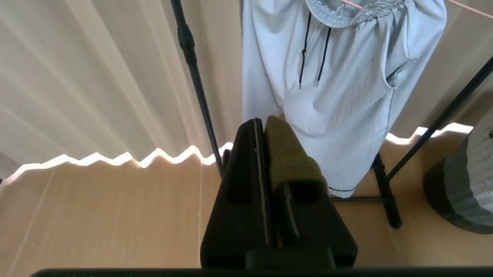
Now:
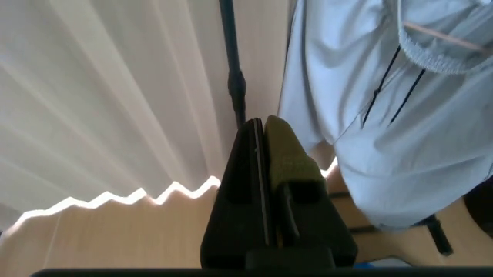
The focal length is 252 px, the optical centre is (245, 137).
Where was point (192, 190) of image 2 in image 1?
[173, 156]
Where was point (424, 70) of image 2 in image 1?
[329, 28]
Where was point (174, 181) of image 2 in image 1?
[157, 148]
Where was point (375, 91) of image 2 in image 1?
[302, 52]
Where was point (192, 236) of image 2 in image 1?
[170, 197]
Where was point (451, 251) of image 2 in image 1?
[400, 224]
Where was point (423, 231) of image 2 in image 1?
[380, 206]
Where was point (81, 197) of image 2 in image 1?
[73, 155]
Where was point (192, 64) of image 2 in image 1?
[161, 26]
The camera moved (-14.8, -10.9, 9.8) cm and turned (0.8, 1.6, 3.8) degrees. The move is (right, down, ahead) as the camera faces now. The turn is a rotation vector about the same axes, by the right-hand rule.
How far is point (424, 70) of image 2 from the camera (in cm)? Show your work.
Match in image 1: (329, 28)
Lens distortion: small
With the camera's turn undone = (329, 28) rotated by (-0.8, -1.6, -3.8) degrees = (314, 28)
Disparity in x = 314 - 424 = -110 px
Pixels from centre = 314 - 245 = 69 px
Depth = (focal length * move right - pixels from centre * move ahead) / disparity = (252 * (-14.8) - 69 * 9.8) / (-110) = (-3729.6 - 676.2) / (-110) = -4405.8 / (-110) = 40.1 cm
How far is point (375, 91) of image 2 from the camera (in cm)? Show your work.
Match in image 1: (302, 52)
Lens distortion: small
With the camera's turn undone = (302, 52) rotated by (-0.8, -1.6, -3.8) degrees = (289, 53)
Disparity in x = 289 - 375 = -86 px
Pixels from centre = 289 - 245 = 44 px
Depth = (focal length * move right - pixels from centre * move ahead) / disparity = (252 * (-14.8) - 44 * 9.8) / (-86) = (-3729.6 - 431.2) / (-86) = -4160.8 / (-86) = 48.4 cm
